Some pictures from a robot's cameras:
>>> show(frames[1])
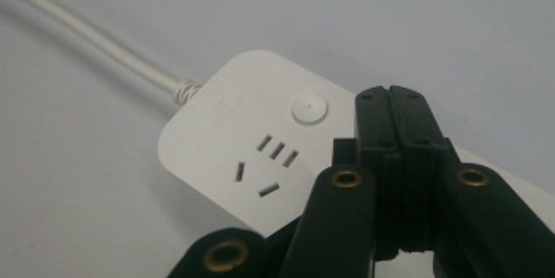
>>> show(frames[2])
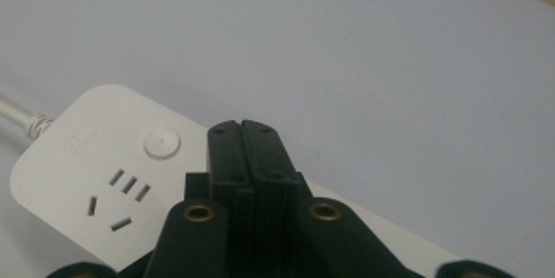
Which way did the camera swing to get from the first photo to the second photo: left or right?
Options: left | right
right
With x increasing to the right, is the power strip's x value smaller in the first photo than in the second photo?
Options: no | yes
no
